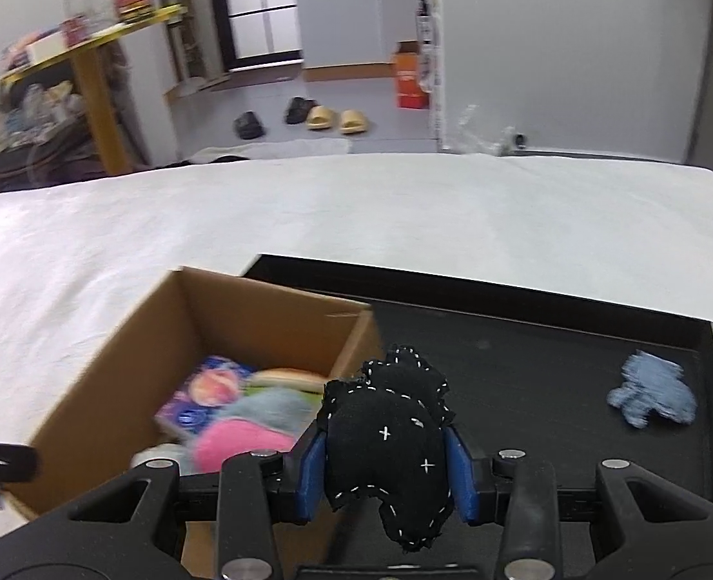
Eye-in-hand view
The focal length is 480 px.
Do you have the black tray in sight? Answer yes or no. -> Yes
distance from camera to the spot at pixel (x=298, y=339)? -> About 0.305 metres
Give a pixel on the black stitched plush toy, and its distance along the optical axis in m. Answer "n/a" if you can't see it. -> (x=386, y=440), 0.118 metres
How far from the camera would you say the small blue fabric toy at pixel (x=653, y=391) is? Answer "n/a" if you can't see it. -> About 0.281 metres
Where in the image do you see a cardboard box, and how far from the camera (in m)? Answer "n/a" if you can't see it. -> (x=117, y=400), 0.272 metres
